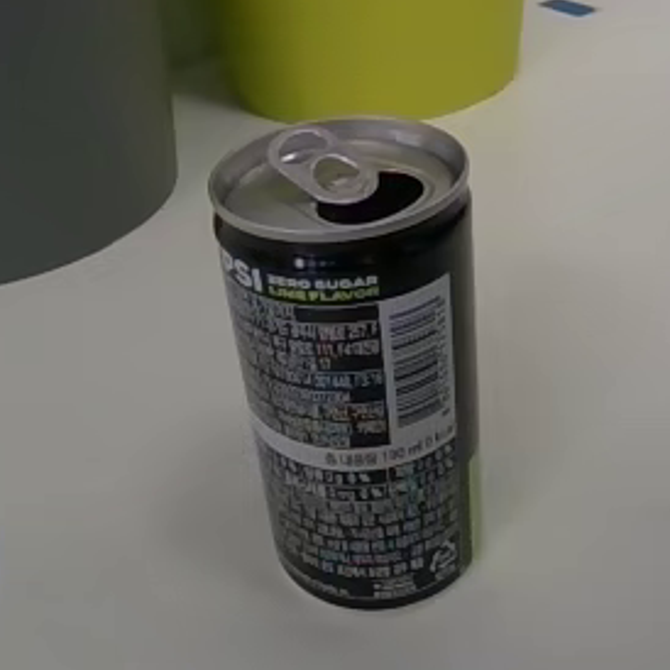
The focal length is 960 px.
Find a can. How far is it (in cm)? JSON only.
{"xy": [350, 299], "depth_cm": 17.7}
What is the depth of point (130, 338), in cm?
33.4
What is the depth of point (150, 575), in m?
0.24
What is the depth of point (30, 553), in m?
0.25
